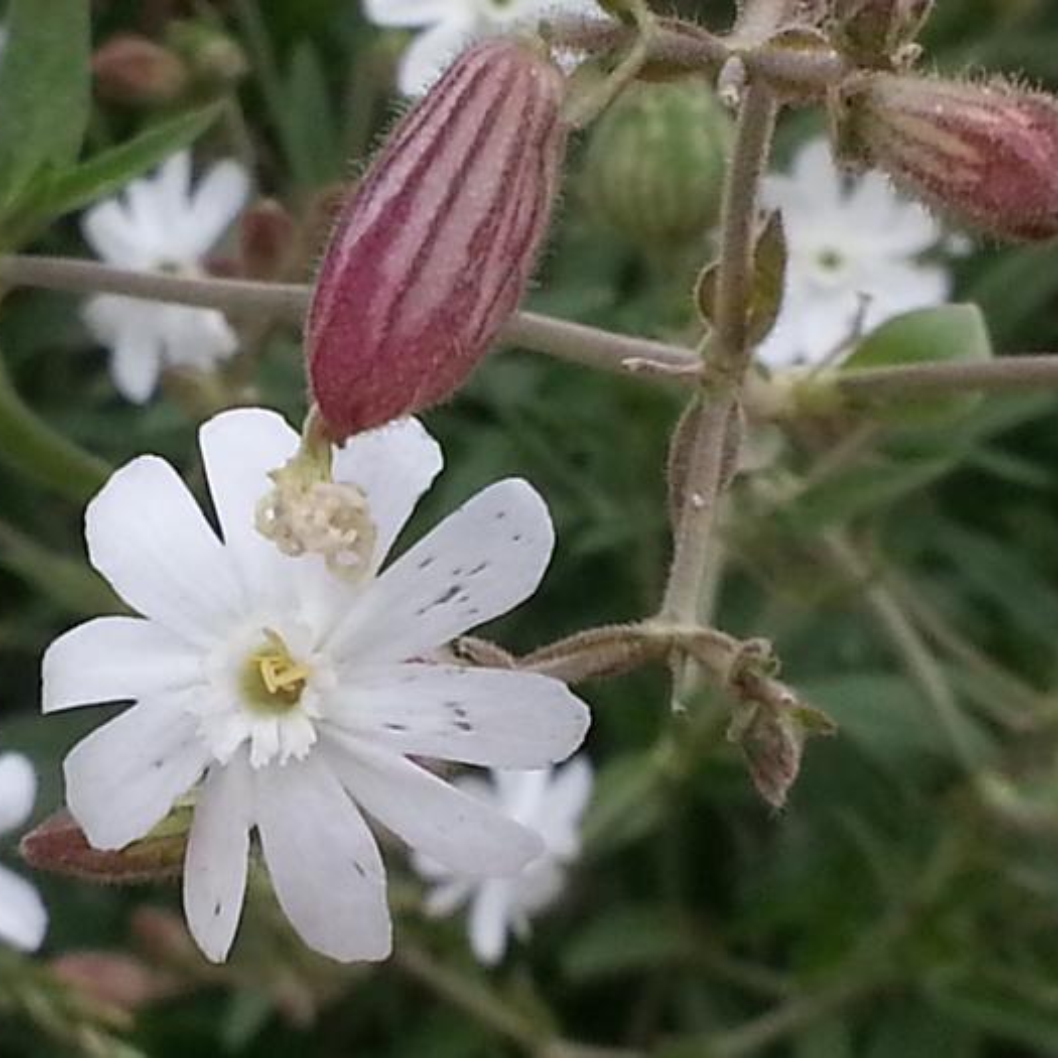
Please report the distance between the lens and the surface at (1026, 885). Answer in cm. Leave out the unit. 27.1
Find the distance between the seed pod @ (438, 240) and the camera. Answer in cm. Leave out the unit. 16.8
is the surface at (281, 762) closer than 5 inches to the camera No.
